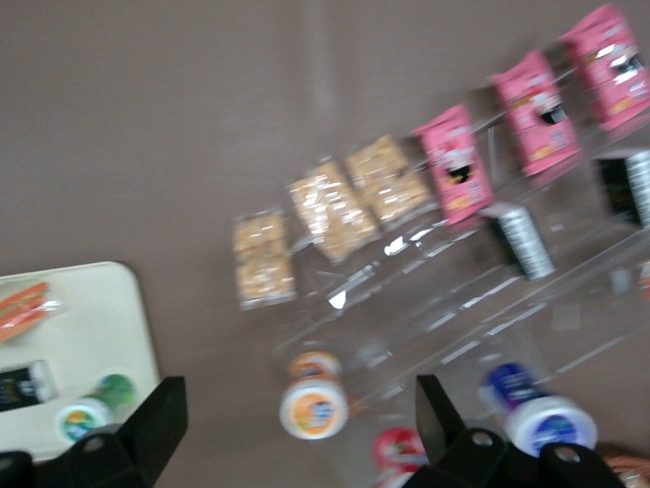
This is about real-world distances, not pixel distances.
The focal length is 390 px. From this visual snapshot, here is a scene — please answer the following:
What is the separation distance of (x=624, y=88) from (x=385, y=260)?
0.325 m

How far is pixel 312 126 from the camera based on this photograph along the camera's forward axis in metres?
0.490

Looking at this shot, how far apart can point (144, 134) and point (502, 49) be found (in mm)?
457

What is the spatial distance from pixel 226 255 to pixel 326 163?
6.97 inches

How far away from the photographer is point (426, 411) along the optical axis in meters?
0.122

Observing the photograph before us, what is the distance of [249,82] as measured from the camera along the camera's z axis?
1.583 feet

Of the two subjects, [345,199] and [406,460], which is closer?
[406,460]

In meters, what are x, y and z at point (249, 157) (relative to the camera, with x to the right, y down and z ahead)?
(-0.102, -0.111, 0.496)

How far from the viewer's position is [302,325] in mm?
529

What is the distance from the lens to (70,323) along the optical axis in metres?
0.527

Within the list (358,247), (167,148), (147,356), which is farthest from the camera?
(147,356)

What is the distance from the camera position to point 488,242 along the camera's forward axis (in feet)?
1.680

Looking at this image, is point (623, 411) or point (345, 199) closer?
point (345, 199)

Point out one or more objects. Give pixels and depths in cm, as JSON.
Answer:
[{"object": "tray", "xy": [92, 325], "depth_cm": 52.8}, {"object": "orange-lidded canister", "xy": [313, 408], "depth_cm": 36.3}]

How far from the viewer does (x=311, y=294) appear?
522mm

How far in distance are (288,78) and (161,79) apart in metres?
0.158

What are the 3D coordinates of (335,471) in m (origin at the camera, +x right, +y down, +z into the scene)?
(0.009, 0.329, 0.564)

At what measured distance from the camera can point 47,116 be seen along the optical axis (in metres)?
0.489
